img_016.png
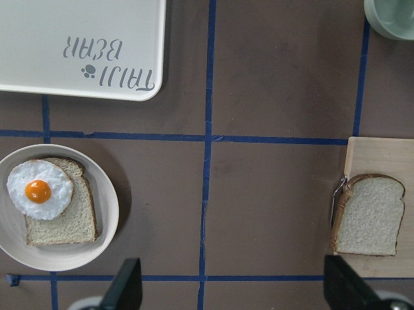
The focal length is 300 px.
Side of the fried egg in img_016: left.
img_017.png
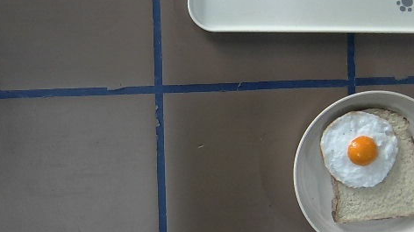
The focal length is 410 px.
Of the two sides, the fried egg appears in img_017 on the right.
